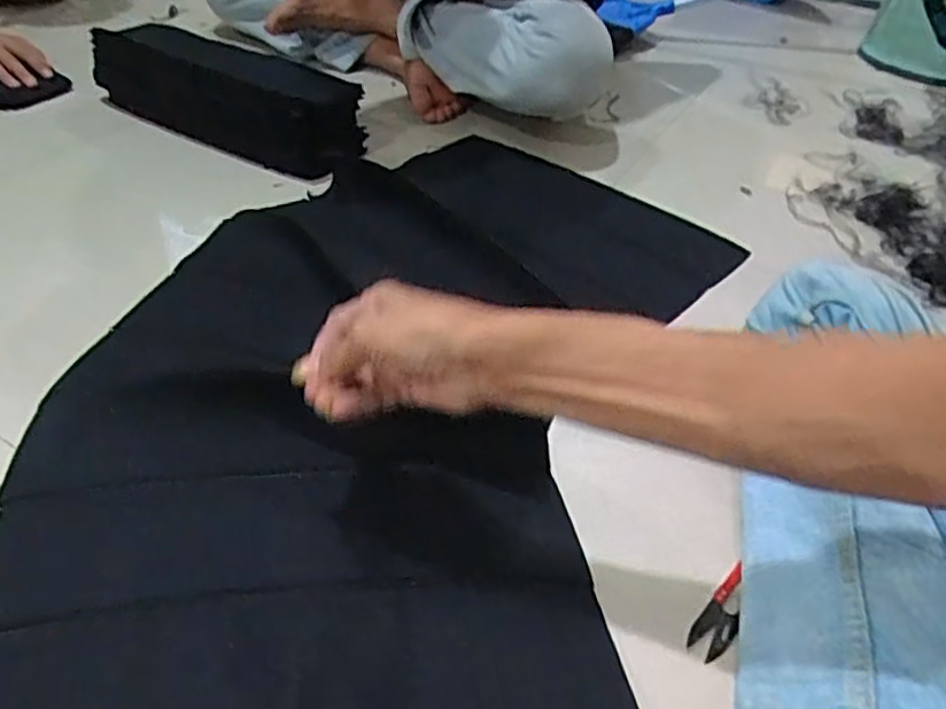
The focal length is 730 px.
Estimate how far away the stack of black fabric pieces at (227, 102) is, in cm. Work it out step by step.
Opposite edges: (92, 48), (364, 145)
Physical size: about 36.9 cm
Apparent size = sqrt((364 - 92)^2 + (145 - 48)^2) = 289 px
Depth = focal length * physical size / apparent size = 730 * 36.9 / 289 = 93.2 cm
